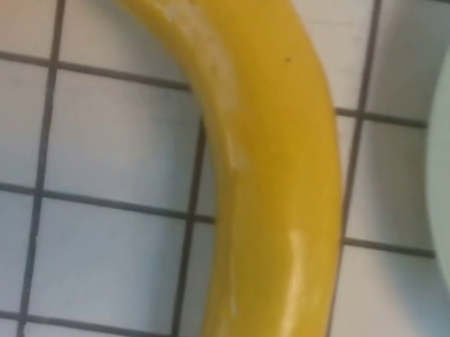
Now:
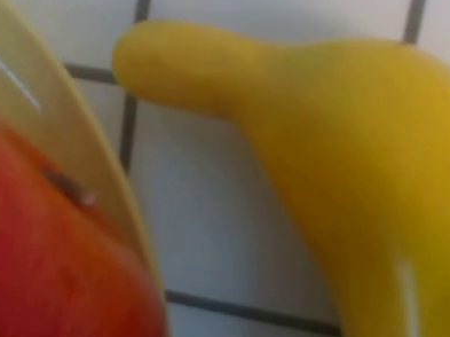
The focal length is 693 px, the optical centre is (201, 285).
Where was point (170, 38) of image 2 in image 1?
out of view
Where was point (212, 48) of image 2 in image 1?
out of view
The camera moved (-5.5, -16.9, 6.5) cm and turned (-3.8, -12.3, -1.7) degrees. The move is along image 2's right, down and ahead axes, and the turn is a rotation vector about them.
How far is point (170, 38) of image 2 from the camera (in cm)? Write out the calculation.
Match in image 1: out of view, so can't triangulate
Depth by eye: about 13.0 cm
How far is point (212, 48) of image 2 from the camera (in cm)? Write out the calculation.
Match in image 1: out of view, so can't triangulate
Depth by eye: about 12.6 cm
